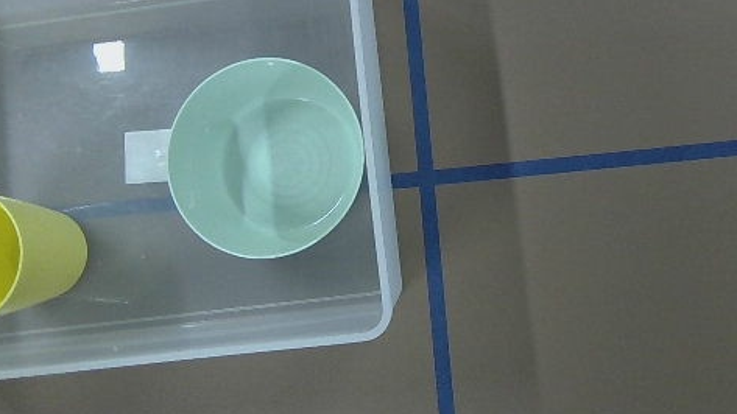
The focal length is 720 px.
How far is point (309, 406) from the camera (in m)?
0.460
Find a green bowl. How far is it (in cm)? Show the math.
Position in the image: (267, 159)
Edges: (265, 58), (265, 259)
Size in pixels = 259 − 58 = 201 px
Physical size ≈ 12.2 cm
Distance = focal length × physical size ÷ size in pixels = 720 × 12.2 ÷ 201 = 43.7 cm
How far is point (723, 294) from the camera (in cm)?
45.1
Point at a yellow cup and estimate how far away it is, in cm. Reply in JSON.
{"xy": [8, 251], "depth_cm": 46.7}
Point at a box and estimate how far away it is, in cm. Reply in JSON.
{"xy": [373, 83], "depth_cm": 42.4}
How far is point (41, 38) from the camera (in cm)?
49.6
